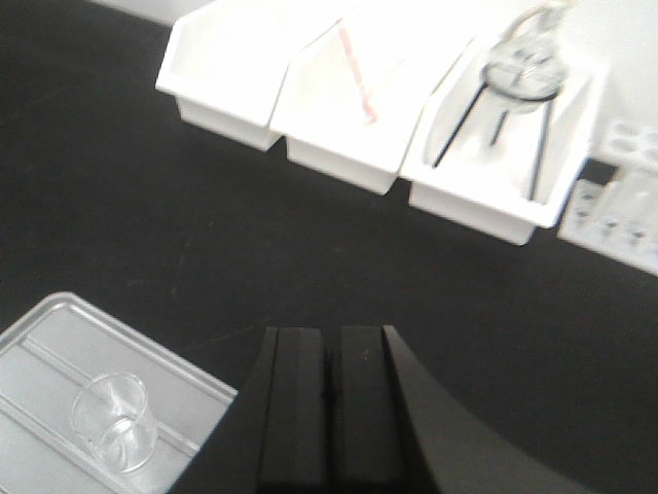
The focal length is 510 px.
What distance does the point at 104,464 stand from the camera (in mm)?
353

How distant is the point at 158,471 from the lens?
35.1cm

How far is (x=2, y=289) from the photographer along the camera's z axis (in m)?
0.45

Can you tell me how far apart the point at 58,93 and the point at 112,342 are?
0.43 metres

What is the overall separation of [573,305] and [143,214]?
0.44 metres

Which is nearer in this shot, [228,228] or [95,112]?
[228,228]

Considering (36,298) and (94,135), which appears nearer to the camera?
(36,298)

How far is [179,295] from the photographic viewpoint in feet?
1.51

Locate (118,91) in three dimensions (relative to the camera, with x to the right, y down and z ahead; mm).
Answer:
(-289, -191, 700)

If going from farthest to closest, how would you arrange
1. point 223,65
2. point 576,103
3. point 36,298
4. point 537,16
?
point 223,65
point 576,103
point 537,16
point 36,298

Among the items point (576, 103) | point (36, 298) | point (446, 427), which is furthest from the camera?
point (576, 103)

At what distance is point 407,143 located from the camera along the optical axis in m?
0.52

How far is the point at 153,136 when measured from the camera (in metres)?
0.63

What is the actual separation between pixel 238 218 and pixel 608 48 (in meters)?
0.46

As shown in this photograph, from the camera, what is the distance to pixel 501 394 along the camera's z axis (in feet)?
1.37

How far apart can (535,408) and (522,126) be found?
35.0 cm

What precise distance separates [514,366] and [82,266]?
399 millimetres

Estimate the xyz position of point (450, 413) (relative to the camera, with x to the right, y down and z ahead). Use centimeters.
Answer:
(1.9, 2.9, 8.1)

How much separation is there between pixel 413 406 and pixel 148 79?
0.74 metres

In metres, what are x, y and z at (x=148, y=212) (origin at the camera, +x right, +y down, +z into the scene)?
(-0.190, -0.019, 0.535)

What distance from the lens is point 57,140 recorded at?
0.61 meters

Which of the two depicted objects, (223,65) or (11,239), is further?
(223,65)

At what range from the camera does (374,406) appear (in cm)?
8.8
